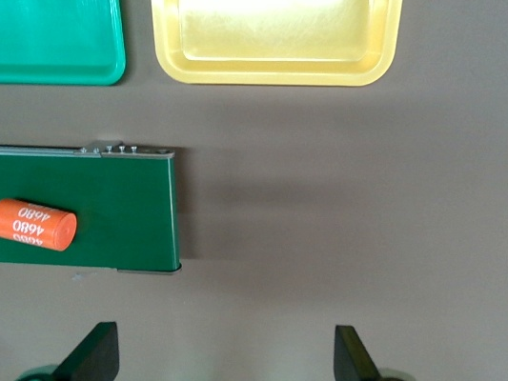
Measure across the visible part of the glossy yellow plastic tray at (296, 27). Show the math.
Real span ≈ 26.6 cm
Edges: (153, 27), (397, 27)
Span in the image = 397 - 153 = 244 px
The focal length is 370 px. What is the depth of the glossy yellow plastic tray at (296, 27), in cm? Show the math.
Distance from the camera = focal length · real span / span in the image = 370 · 26.6 / 244 = 40.3 cm
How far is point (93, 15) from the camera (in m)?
0.425
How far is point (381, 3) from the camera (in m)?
0.397
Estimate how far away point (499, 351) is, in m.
0.583
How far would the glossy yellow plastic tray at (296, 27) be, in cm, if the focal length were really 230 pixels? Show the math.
Distance from the camera = focal length · real span / span in the image = 230 · 26.6 / 244 = 25.1 cm
